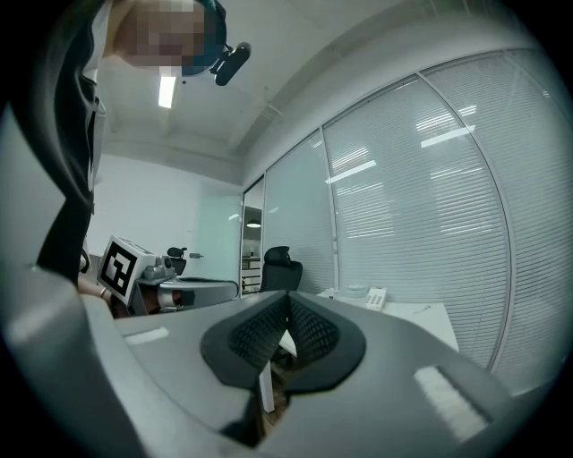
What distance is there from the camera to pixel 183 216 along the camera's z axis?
1936 mm

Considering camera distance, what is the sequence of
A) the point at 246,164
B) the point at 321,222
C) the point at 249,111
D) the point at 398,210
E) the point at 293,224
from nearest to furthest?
the point at 398,210 < the point at 321,222 < the point at 293,224 < the point at 249,111 < the point at 246,164

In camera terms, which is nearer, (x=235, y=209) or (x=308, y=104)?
(x=308, y=104)

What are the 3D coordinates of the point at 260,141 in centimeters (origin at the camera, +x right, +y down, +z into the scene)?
(-56.4, -166.3, 240.6)

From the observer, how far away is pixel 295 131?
62.62 inches

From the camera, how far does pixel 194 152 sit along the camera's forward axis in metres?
2.167

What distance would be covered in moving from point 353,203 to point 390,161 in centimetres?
39.5

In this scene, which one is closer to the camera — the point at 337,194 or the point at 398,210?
the point at 398,210

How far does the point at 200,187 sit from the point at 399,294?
116.87 inches

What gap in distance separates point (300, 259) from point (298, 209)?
1.626 feet

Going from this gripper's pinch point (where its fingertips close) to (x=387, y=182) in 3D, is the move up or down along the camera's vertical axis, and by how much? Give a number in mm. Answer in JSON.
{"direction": "up", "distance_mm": 337}

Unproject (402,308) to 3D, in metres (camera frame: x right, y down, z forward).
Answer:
(0.589, 0.432, 0.516)

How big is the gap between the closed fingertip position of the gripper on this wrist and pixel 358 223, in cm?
91.5

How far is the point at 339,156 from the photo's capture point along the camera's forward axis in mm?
1056

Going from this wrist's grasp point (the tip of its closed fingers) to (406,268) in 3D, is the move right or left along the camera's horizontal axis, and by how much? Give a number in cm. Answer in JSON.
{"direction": "right", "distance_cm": 66.7}

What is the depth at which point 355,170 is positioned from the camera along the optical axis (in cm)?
93.4

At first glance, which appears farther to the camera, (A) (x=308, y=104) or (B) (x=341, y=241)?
(A) (x=308, y=104)

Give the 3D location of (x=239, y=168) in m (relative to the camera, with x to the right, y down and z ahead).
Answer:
(-1.104, -1.260, 2.766)

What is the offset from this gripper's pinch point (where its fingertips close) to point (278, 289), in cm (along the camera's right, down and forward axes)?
(-8.1, 47.8, 95.2)

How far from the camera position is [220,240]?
2272 millimetres

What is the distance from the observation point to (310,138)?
136.5 cm

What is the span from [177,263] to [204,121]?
2544 millimetres

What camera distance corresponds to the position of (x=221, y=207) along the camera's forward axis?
7.776 ft

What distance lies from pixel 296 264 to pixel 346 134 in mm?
1205

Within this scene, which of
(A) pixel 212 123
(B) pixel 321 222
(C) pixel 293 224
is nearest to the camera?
(B) pixel 321 222

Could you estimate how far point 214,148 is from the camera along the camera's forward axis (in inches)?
96.45

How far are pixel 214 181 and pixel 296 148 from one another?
5.758 ft
